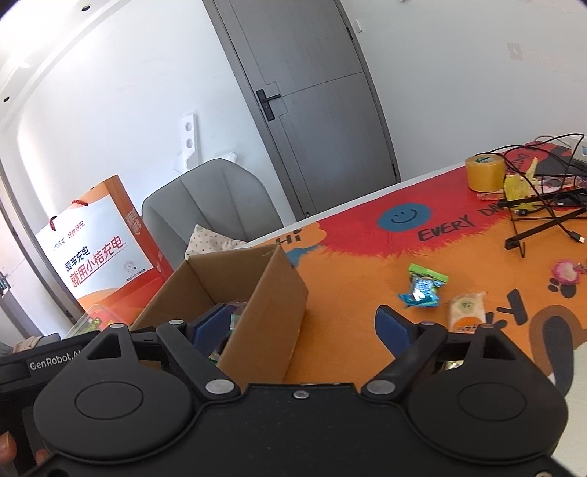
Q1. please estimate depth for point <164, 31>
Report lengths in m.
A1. 1.32 m.

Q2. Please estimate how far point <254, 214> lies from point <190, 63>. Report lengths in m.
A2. 1.37 m.

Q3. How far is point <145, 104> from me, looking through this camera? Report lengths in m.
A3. 1.56 m.

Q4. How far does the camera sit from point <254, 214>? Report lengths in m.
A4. 0.99 m.

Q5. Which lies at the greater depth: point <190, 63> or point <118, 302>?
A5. Point <190, 63>.

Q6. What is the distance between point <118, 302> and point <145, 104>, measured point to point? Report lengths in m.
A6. 1.74 m.

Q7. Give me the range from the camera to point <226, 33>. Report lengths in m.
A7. 1.42 m.

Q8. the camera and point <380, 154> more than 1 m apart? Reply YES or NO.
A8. YES.

